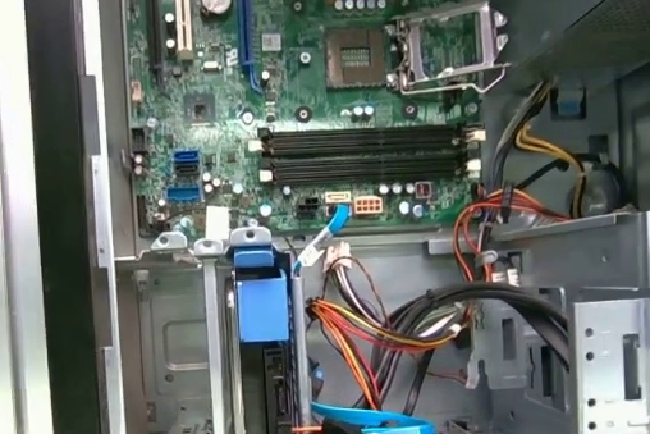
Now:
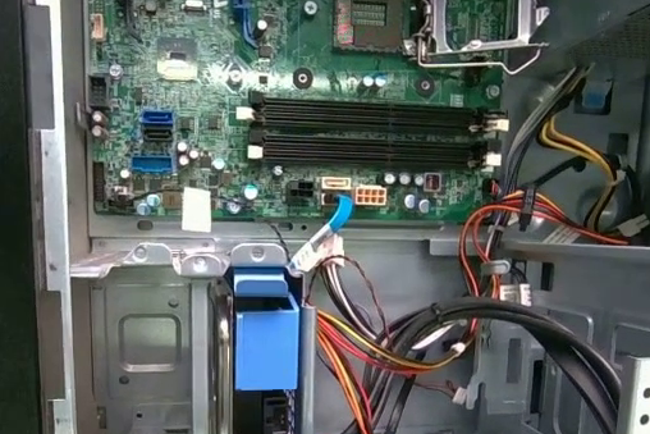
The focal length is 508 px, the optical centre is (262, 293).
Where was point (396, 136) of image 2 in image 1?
[387, 153]
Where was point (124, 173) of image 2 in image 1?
[161, 202]
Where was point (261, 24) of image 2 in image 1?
[265, 75]
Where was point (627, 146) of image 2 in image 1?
[608, 145]
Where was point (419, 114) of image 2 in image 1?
[405, 134]
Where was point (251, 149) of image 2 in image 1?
[262, 173]
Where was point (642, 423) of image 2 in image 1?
[588, 359]
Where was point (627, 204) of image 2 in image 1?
[616, 196]
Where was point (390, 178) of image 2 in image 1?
[384, 189]
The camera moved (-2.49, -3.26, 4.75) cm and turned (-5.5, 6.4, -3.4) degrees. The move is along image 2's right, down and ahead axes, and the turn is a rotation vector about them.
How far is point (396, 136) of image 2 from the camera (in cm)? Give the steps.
In image 1: (387, 153)
Lens distortion: small
With the camera's turn undone = (387, 153) rotated by (5.5, -6.4, 3.4) degrees = (341, 109)
Parallax in x = 341 - 396 = -55 px
Pixels from centre = 341 - 262 = 79 px
Depth = (focal length * move right - pixels from centre * move ahead) / parallax = (508 * (-2.49) - 79 * 4.75) / (-55) = (-1264.92 - 375.25) / (-55) = -1640.17 / (-55) = 29.8 cm
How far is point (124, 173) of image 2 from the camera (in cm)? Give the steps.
In image 1: (161, 202)
Lens distortion: small
With the camera's turn undone = (161, 202) rotated by (5.5, -6.4, 3.4) degrees = (105, 139)
Parallax in y = 139 - 173 = -34 px
Pixels from centre = 139 - 293 = -154 px
Depth = (focal length * move down - pixels from centre * move ahead) / parallax = (508 * (-3.26) - (-154) * 4.75) / (-34) = (-1656.08 - (-731.5)) / (-34) = -924.58 / (-34) = 27.2 cm
